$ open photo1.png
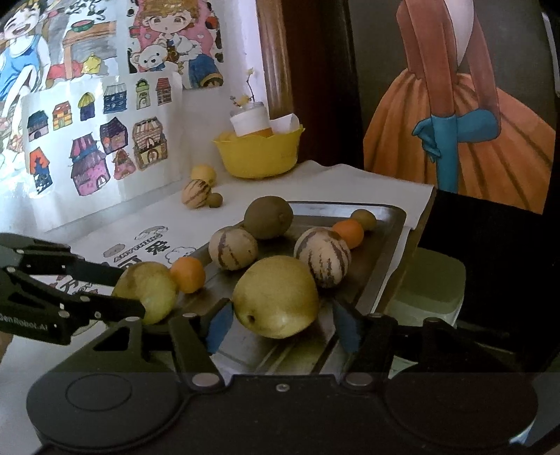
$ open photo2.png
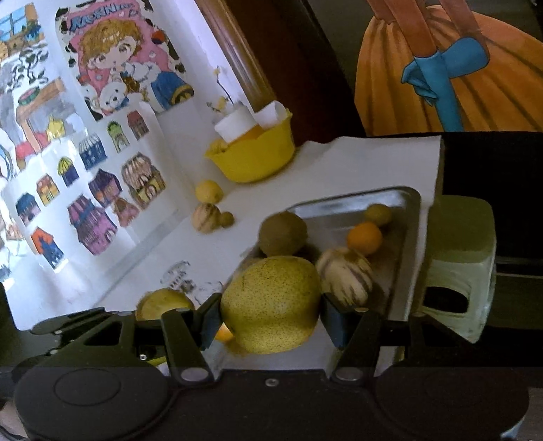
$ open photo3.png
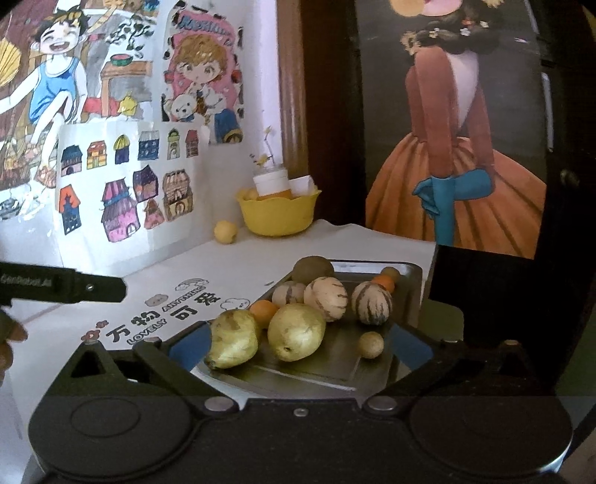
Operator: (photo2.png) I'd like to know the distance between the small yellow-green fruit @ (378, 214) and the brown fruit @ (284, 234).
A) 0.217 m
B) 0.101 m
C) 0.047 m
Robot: B
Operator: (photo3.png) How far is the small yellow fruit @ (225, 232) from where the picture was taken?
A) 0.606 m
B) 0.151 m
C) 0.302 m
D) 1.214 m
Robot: A
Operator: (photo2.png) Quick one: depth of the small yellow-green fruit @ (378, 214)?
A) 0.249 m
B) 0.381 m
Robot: A
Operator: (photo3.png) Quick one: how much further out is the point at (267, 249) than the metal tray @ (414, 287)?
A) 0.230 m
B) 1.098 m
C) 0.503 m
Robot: A
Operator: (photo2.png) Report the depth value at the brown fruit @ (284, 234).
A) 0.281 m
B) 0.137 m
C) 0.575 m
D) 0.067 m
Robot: A
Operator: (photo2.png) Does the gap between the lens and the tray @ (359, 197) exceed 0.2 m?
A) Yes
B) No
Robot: A
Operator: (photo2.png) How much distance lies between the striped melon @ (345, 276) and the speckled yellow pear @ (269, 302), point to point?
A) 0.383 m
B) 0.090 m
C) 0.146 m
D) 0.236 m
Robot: B
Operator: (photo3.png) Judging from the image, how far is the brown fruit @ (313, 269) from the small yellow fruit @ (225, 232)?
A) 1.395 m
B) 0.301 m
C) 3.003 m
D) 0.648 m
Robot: B
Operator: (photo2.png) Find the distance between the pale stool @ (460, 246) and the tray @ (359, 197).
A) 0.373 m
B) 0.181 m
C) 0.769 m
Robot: A
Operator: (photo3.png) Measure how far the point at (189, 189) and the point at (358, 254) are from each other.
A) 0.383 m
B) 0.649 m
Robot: A
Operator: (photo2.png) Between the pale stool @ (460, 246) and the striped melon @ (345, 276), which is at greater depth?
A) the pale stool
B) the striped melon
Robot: A
